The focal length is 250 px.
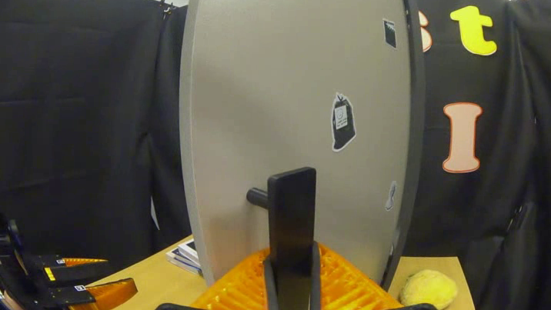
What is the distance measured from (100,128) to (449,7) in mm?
1791

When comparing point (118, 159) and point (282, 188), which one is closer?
point (282, 188)

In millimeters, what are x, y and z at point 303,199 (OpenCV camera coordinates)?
(14, 27, 126)

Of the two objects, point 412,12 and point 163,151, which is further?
point 163,151

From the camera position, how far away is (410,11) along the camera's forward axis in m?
0.30

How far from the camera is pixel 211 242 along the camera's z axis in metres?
0.12

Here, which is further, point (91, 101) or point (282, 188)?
point (91, 101)

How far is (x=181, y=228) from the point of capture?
3.459 feet

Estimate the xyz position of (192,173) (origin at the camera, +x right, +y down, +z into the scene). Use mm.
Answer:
(-41, 10, 115)

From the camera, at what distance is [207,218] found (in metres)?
0.12

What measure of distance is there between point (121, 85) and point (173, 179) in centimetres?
62.0

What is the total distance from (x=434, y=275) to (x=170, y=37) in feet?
5.07

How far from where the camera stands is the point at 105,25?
3.068ft

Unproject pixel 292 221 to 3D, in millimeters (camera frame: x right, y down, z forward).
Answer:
(8, 39, 122)

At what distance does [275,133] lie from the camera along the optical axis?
15.0 centimetres

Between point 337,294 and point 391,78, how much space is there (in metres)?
0.29

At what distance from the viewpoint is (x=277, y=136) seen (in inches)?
5.97

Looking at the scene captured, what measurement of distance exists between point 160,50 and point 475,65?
57.43 inches

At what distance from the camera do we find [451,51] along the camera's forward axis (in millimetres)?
725

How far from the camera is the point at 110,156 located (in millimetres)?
1041

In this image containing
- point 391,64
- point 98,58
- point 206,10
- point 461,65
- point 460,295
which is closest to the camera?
point 206,10

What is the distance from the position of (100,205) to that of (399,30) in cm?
145.7

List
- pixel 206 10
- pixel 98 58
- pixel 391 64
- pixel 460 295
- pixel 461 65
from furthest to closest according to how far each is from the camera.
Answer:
pixel 98 58, pixel 461 65, pixel 460 295, pixel 391 64, pixel 206 10
